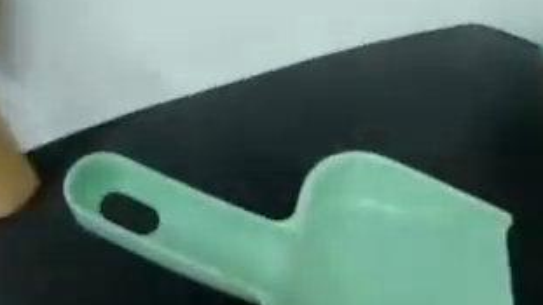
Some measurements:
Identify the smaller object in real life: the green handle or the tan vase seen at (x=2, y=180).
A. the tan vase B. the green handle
B.
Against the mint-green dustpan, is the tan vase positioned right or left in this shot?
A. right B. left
B.
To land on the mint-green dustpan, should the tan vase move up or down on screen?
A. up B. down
B.
